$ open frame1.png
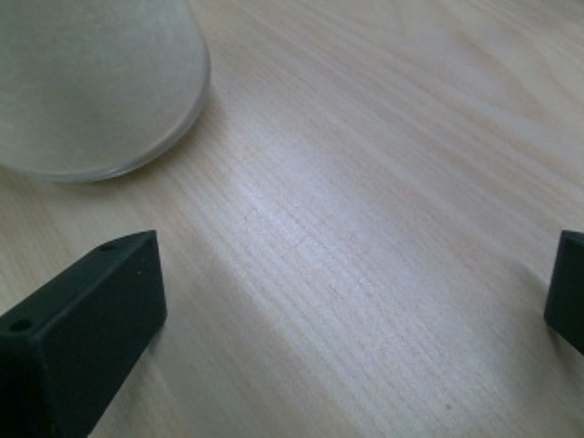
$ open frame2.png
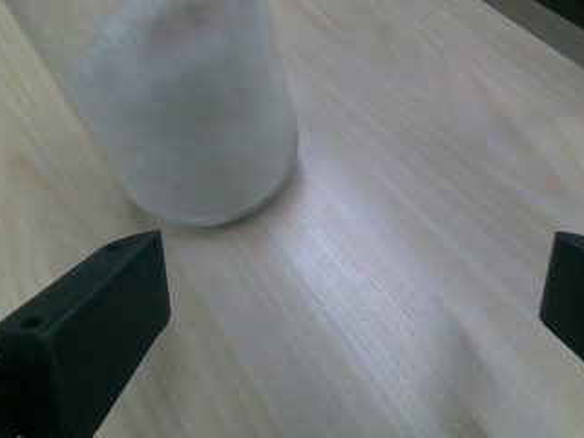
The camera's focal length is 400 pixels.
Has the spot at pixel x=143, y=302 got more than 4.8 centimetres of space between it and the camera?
Yes.
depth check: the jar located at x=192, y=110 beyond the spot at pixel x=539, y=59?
No.
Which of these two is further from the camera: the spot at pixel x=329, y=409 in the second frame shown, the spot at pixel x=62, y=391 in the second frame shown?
The spot at pixel x=329, y=409 in the second frame shown.
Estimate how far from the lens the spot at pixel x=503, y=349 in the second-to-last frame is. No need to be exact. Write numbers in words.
Twelve centimetres.
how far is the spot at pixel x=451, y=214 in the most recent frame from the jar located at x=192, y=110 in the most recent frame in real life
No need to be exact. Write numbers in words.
Twelve centimetres.
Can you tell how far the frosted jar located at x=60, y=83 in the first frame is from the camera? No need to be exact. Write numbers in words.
Twelve centimetres.
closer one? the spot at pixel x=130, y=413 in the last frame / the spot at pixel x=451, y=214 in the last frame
The spot at pixel x=130, y=413 in the last frame.
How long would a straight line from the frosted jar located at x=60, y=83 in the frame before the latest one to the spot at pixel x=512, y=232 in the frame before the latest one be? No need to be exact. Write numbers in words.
Fifteen centimetres.
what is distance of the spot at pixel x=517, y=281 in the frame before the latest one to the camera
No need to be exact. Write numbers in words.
Thirteen centimetres.
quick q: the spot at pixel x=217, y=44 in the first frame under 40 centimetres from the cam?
Yes.
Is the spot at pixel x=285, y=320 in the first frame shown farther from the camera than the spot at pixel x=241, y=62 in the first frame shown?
No.
